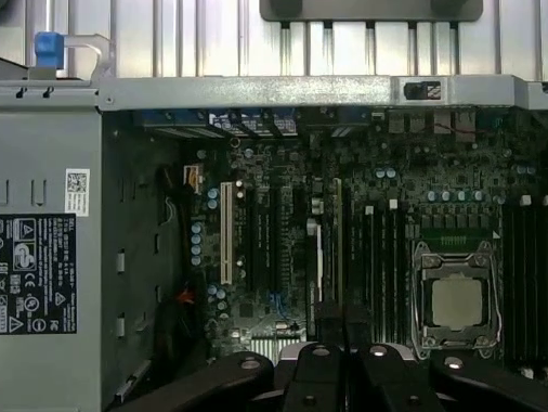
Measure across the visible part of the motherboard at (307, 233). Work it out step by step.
Physical span ~ 27.0 cm
Edge pixels: (192, 234), (502, 232)
Span in the image = sqrt((502 - 192)**2 + (234 - 232)**2) = 310 px
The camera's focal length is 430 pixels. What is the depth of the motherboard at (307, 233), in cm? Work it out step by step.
Depth = focal length * physical span / span in the image = 430 * 27.0 / 310 = 37.5 cm
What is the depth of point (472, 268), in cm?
37.1
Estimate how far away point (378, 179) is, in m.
0.376
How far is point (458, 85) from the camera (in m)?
0.229
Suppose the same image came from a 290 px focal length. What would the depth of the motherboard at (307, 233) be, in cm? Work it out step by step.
Depth = focal length * physical span / span in the image = 290 * 27.0 / 310 = 25.3 cm
